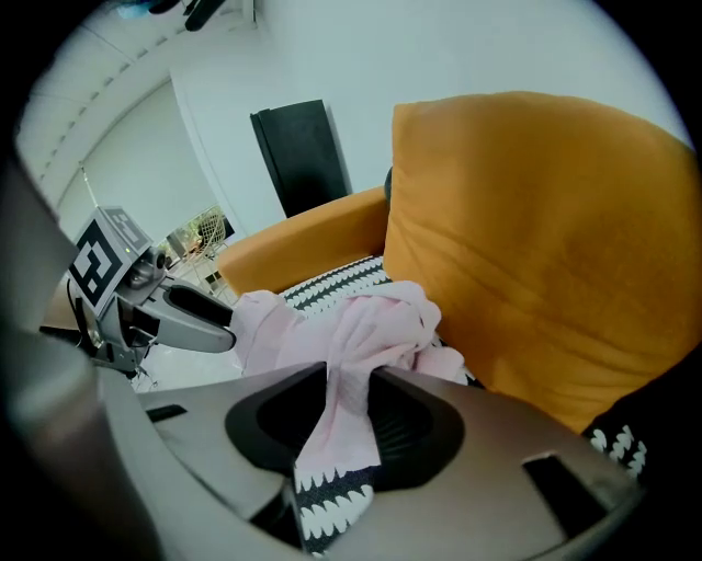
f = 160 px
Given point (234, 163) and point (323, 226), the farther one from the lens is point (234, 163).
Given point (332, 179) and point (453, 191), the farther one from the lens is point (332, 179).
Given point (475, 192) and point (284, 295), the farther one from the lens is point (284, 295).
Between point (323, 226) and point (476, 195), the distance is 34.3 cm.
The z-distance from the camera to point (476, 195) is 13.2 cm.
